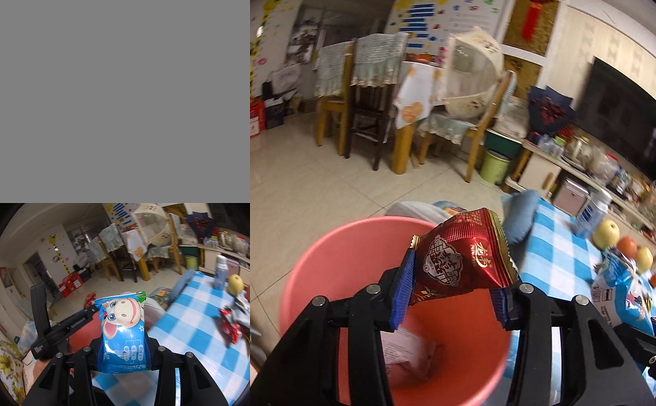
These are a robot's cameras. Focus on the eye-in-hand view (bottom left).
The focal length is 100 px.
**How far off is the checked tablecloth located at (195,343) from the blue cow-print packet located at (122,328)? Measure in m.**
roughly 0.195 meters

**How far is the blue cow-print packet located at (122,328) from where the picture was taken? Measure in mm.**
roughly 101 millimeters

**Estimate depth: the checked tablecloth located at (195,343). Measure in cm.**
roughly 17.2 centimeters

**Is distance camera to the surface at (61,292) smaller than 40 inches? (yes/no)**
no

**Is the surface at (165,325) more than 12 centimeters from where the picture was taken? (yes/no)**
yes

